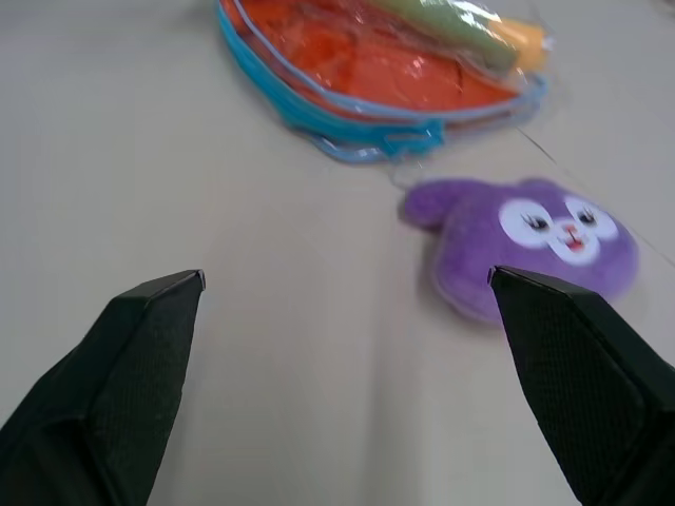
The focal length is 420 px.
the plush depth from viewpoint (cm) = 19.5
